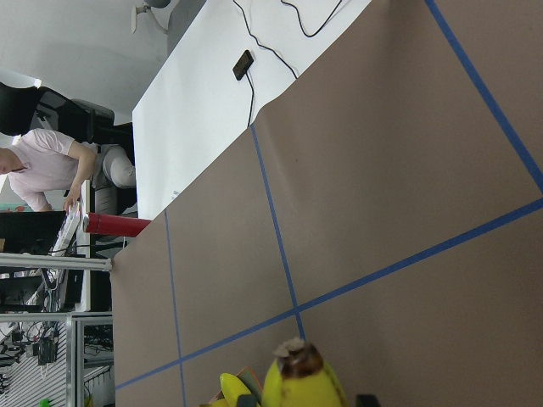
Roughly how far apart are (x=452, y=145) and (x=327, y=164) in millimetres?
208

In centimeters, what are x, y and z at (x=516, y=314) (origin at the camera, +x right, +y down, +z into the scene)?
(26.2, 12.0, 41.7)

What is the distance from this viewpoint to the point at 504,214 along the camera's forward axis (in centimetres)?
44.1

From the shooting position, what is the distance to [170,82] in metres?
1.44

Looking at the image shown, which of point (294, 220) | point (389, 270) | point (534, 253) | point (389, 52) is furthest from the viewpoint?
point (294, 220)

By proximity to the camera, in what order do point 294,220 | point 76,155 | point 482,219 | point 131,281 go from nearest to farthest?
point 482,219 → point 294,220 → point 131,281 → point 76,155

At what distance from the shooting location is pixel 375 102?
1.964 ft

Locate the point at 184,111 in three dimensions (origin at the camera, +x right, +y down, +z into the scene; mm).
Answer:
(-293, -305, 1316)

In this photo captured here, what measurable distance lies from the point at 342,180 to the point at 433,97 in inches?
7.04

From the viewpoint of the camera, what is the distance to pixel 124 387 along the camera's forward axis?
1.11 m

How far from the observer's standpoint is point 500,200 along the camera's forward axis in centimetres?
44.6

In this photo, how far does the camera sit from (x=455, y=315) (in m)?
0.47

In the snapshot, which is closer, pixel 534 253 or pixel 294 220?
pixel 534 253

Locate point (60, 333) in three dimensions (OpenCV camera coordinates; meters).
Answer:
(-0.977, 0.609, 1.807)

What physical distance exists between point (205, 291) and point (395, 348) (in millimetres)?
473

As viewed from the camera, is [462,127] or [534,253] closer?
[534,253]

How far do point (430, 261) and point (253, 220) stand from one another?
37.3 centimetres

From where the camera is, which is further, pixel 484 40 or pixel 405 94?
pixel 405 94

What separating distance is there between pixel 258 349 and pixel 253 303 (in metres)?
0.08

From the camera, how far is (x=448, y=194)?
1.616 feet

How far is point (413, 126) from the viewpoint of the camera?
0.54m

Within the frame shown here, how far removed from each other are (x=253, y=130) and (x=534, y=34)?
0.51 meters

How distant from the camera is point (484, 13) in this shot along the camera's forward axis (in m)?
0.49
